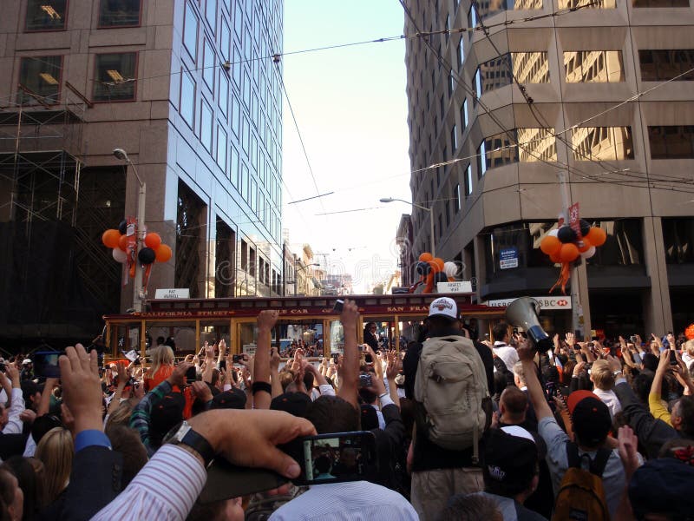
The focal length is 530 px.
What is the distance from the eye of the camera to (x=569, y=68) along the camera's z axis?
2834 centimetres

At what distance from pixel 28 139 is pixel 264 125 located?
3030 cm

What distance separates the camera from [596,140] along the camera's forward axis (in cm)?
2798

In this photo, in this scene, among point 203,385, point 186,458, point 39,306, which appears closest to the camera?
point 186,458

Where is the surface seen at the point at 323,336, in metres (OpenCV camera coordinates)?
(-0.71, 2.26, 15.79)

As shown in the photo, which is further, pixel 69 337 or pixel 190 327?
pixel 69 337

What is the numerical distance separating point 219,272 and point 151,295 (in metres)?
13.3

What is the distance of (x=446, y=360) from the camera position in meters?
3.24

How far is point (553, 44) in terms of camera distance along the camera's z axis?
2788cm

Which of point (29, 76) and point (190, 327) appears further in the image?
point (29, 76)

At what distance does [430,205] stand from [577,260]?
32.7 m

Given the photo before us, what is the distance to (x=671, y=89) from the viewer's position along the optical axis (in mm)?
27672

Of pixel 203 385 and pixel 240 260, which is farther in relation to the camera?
pixel 240 260

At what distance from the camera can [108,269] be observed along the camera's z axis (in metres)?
26.8

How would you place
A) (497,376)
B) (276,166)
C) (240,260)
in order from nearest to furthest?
(497,376) → (240,260) → (276,166)

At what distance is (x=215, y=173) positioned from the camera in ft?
115

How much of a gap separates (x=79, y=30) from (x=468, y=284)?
24.3 metres

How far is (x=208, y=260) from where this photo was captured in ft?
108

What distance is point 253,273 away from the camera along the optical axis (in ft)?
154

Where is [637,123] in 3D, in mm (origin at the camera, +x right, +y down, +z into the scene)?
(15102, -7111, 27594)

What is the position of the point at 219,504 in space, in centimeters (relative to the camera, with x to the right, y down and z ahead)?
(-45, 86, 186)

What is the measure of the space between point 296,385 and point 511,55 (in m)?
27.1

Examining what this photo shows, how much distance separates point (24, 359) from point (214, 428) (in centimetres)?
1596
